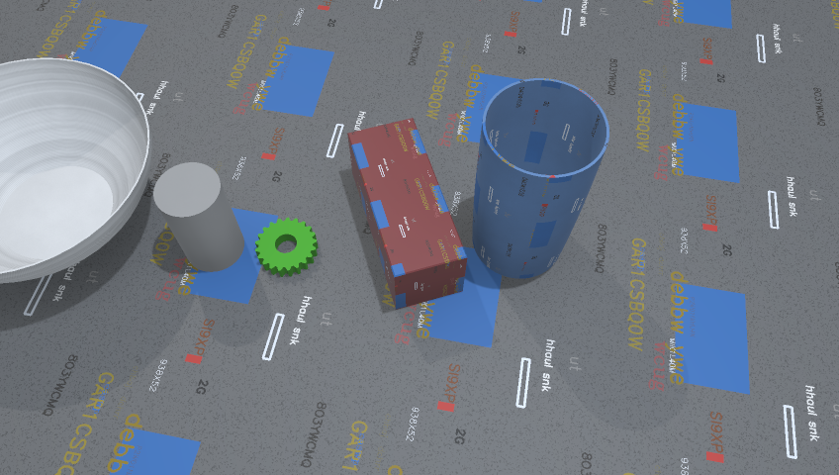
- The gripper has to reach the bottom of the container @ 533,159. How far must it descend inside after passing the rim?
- 13 cm
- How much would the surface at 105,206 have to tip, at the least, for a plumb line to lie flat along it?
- 90°
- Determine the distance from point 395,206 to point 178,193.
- 14 cm
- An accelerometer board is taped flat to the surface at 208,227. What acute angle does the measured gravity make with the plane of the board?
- 0°
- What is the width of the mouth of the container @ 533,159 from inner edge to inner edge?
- 7 cm
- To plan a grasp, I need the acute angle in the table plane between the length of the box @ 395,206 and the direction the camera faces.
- 18°
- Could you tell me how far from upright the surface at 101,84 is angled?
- 19°
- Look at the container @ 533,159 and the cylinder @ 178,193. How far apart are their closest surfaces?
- 17 cm
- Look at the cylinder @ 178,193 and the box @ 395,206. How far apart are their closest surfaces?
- 9 cm
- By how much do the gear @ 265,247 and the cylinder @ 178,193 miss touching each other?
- 1 cm
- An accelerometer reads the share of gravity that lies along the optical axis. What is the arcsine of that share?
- 60°
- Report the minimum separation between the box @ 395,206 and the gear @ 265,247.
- 4 cm
